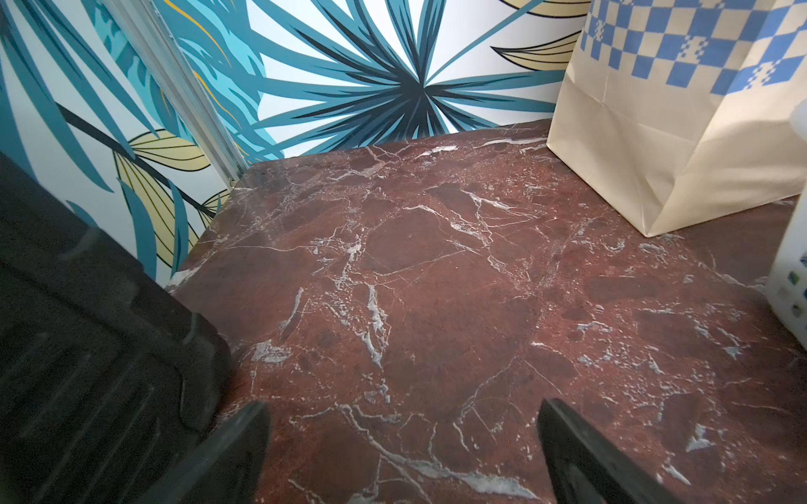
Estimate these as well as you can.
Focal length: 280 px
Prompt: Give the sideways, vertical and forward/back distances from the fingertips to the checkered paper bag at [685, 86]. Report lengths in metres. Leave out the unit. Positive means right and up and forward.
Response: (+0.169, +0.094, +0.130)

